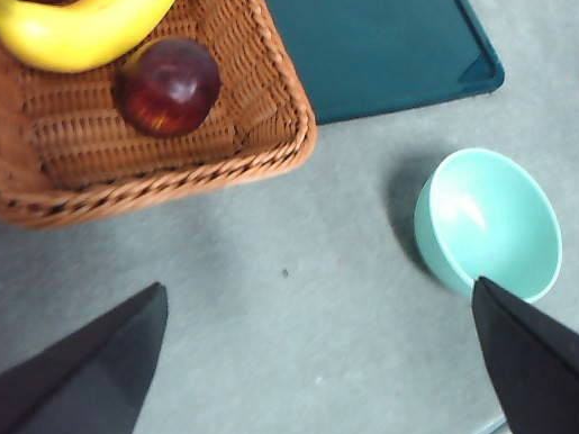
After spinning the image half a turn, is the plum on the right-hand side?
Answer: Yes
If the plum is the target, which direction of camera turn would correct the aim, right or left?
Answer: Left
